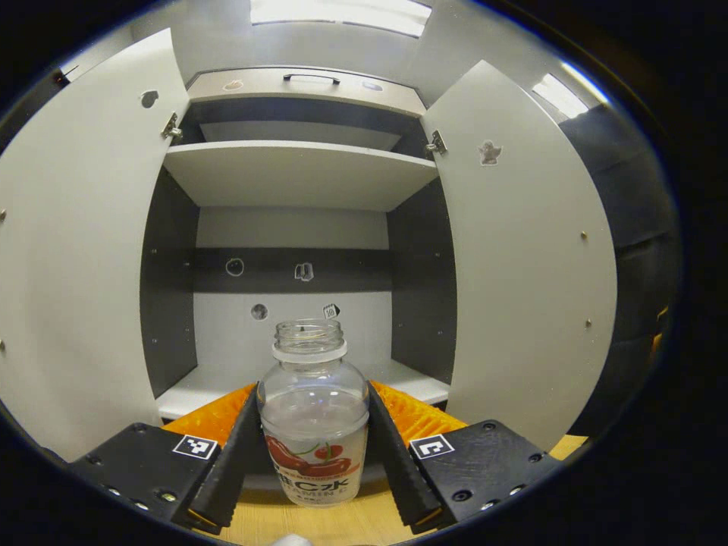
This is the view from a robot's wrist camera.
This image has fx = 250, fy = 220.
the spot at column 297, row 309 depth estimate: 56.1 cm
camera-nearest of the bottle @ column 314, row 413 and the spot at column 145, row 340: the bottle @ column 314, row 413
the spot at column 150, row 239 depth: 25.4 cm
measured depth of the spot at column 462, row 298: 39.4 cm
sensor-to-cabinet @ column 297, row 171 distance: 40.9 cm
